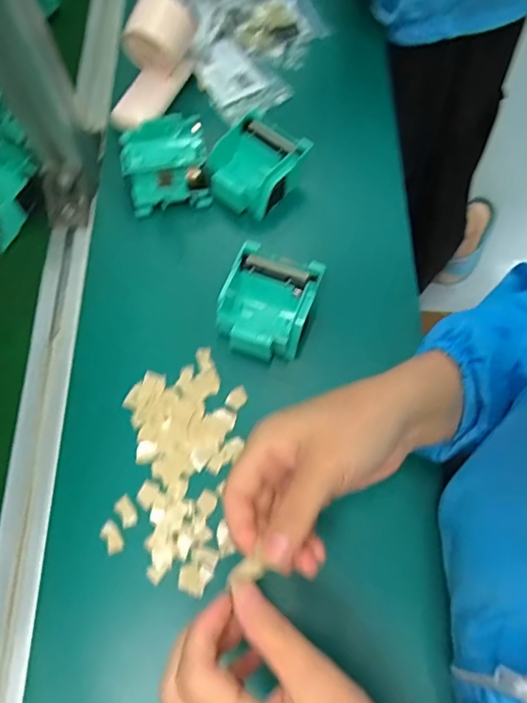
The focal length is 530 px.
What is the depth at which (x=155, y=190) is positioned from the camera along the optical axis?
481 millimetres

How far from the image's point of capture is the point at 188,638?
0.257 metres

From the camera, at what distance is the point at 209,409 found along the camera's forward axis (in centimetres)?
42.7

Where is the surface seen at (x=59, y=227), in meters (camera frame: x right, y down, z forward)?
(-0.190, -0.115, 0.494)

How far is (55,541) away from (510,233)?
1.238 meters

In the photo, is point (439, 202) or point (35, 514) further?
point (439, 202)

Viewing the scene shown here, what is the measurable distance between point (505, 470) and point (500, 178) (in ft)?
3.009

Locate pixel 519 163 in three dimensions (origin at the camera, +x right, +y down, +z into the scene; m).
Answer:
(0.505, -0.370, 1.040)

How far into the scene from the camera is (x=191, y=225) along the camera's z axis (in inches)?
19.33

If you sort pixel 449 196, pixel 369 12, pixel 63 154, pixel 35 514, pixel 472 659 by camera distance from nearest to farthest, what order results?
pixel 472 659 < pixel 35 514 < pixel 63 154 < pixel 369 12 < pixel 449 196

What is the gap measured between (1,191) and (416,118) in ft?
1.941

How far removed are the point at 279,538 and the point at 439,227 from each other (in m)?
0.940

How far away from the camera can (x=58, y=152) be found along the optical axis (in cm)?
45.7

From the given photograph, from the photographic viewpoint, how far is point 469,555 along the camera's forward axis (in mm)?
308

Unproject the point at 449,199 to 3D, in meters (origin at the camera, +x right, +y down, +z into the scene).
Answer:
(0.358, -0.291, 1.013)

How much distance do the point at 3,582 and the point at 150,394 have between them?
170 mm

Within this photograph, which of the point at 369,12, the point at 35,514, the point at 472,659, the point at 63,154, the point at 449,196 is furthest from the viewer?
the point at 449,196

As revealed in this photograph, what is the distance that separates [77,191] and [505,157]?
0.826m

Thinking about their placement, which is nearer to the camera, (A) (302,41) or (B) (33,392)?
(B) (33,392)

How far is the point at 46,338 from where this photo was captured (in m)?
0.454

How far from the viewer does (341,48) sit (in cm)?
55.7

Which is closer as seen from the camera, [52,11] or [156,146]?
[156,146]

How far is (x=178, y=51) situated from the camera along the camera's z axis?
49.6 cm
